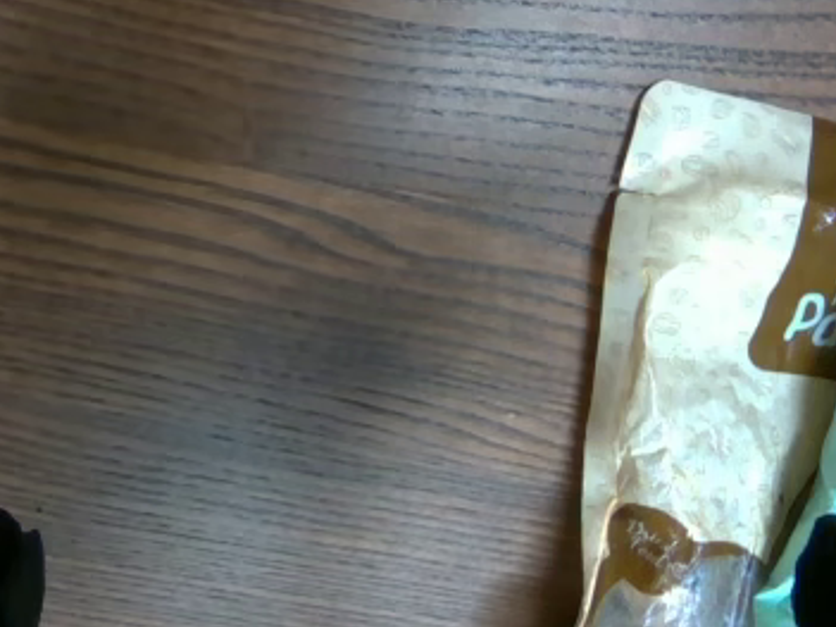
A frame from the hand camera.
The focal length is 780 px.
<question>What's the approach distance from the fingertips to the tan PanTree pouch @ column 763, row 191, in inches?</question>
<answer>4.2 inches</answer>
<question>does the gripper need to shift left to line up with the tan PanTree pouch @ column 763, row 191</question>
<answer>No</answer>
